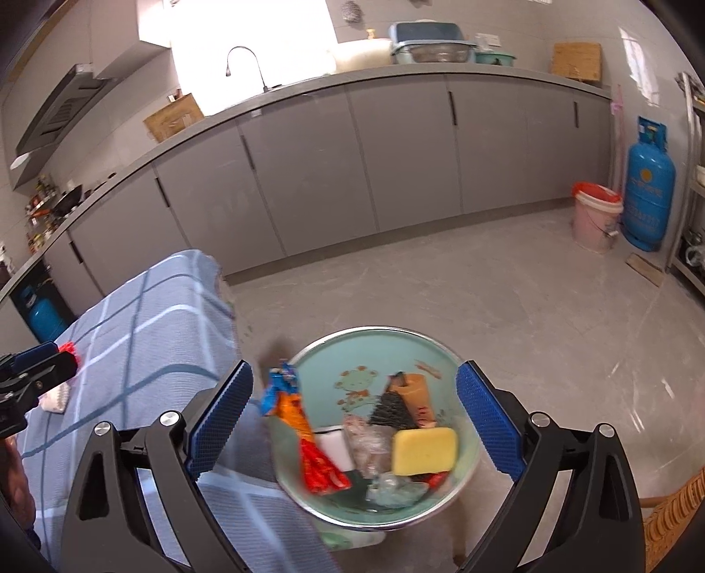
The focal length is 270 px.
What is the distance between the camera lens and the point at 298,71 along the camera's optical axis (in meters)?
1.129

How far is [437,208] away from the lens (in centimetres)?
113.9

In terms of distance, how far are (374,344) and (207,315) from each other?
0.688 ft

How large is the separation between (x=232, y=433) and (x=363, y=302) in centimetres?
81.3

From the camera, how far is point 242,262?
1.180 m

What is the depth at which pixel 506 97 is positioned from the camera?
2.702 ft

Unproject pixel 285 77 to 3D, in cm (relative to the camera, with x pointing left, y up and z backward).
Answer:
(37.6, 117.9, -114.1)

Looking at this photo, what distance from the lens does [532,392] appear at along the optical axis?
1.807 ft

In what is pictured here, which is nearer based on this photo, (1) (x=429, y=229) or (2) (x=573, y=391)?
(2) (x=573, y=391)

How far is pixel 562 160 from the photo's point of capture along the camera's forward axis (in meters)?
1.001

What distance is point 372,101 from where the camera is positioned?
838mm

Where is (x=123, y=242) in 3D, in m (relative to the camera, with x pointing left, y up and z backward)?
(1.167, 0.241, -0.996)

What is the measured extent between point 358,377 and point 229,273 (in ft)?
3.461

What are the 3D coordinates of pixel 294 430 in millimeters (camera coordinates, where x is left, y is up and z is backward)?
(67, -160, -275)

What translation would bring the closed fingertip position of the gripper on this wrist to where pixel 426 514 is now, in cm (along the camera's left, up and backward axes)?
(-5.7, -14.0, -2.5)

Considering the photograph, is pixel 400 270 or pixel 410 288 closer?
pixel 410 288

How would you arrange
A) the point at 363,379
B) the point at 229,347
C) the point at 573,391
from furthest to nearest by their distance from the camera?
the point at 573,391 → the point at 363,379 → the point at 229,347

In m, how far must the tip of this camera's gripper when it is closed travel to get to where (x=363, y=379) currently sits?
0.254

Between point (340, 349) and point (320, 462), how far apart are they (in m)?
0.136

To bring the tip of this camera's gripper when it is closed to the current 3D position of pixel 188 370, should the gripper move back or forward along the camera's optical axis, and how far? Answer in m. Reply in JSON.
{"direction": "forward", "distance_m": 0.065}

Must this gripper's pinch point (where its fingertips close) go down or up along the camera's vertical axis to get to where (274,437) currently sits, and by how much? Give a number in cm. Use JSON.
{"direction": "down", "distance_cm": 11.1}

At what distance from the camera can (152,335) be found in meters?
0.232

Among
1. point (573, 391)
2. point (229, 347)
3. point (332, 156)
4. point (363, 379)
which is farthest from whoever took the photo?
point (332, 156)

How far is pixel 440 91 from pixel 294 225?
32.86 inches

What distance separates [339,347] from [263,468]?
0.553 feet

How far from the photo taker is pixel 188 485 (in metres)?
0.042

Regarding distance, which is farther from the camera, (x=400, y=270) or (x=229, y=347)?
(x=400, y=270)
